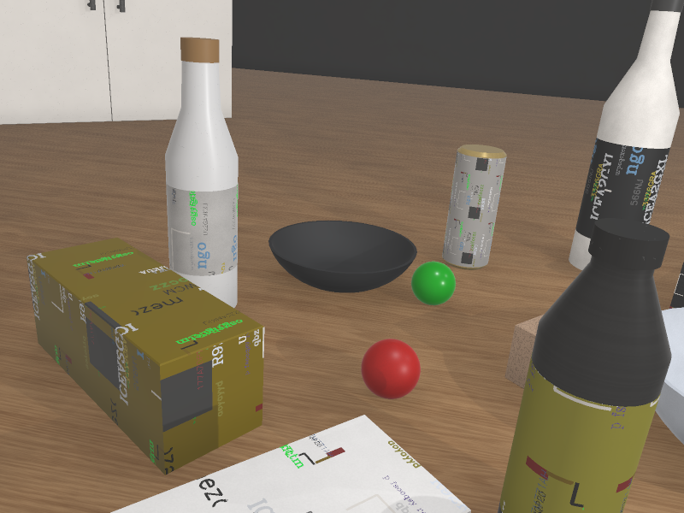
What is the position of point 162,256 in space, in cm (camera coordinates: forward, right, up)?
(64.4, -19.6, 0.0)

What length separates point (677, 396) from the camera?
0.347 metres

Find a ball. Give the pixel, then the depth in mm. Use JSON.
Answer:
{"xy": [391, 368], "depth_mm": 405}

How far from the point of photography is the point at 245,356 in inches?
14.14

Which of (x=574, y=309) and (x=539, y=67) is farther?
(x=539, y=67)

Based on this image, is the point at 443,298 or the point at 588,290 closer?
the point at 588,290

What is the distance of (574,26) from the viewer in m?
2.612

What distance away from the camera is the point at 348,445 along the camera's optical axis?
0.883 ft

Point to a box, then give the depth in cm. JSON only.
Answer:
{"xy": [150, 348], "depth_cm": 32.9}

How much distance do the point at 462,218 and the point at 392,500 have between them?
44.7 centimetres

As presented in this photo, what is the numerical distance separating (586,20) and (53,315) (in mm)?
2742

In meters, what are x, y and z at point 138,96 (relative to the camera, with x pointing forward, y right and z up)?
(1.372, -0.473, 0.372)

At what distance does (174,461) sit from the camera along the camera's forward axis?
1.127ft

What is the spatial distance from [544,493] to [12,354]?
0.386 metres

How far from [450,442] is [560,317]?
15.6 cm

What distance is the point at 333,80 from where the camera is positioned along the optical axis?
2692 millimetres

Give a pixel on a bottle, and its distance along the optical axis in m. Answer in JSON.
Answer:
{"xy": [633, 135], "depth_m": 0.624}

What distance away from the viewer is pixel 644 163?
2.067 feet

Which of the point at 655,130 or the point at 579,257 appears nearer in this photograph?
the point at 655,130

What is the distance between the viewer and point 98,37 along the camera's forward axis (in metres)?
1.283
